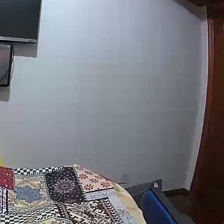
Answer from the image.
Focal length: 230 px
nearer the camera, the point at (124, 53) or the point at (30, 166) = point at (30, 166)
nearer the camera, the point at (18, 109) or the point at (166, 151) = point at (18, 109)
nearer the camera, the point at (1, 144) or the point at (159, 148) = point at (1, 144)
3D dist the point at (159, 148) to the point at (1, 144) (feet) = 4.6
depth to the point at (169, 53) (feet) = 6.9
